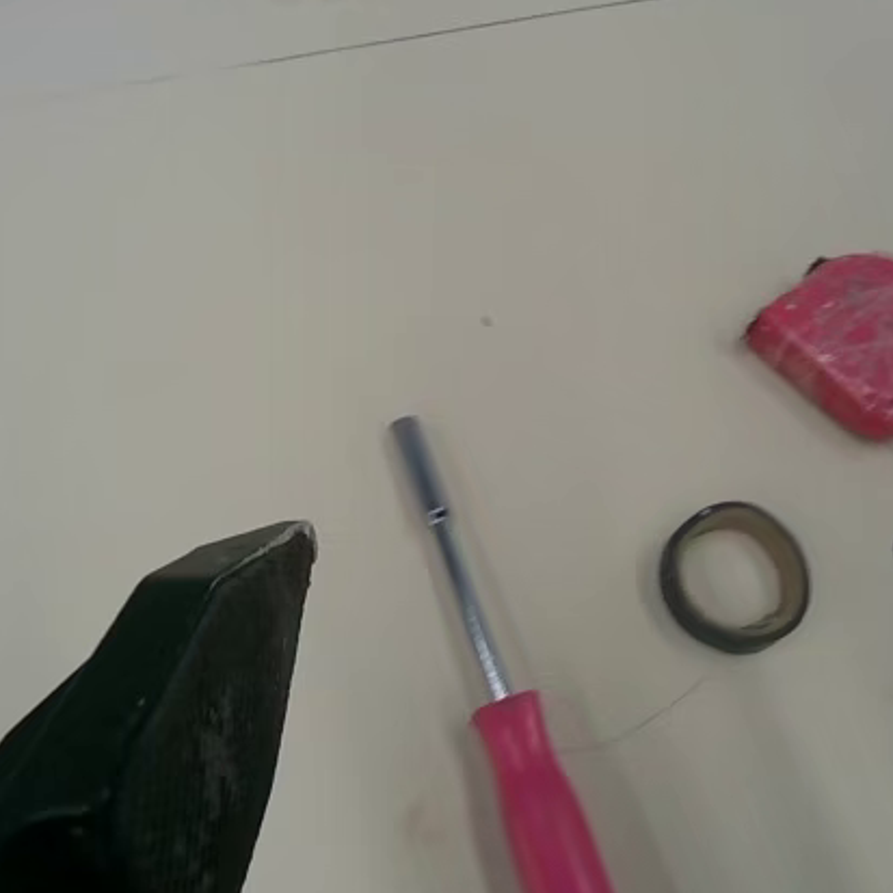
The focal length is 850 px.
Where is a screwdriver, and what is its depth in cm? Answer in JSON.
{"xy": [567, 891], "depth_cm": 19.9}
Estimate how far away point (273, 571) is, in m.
0.091
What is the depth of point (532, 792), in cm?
20.9
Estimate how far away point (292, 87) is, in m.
0.327
